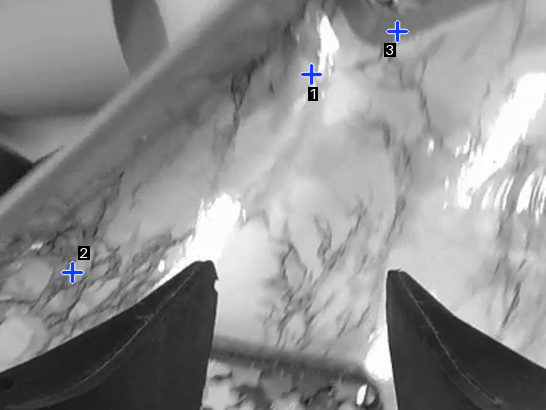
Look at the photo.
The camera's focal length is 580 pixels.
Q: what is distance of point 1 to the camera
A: Point 1 is at a depth of 39.1 centimeters.
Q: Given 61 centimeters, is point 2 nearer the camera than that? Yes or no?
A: yes
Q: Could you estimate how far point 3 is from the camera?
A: The range from the camera to point 3 is 36.1 centimeters.
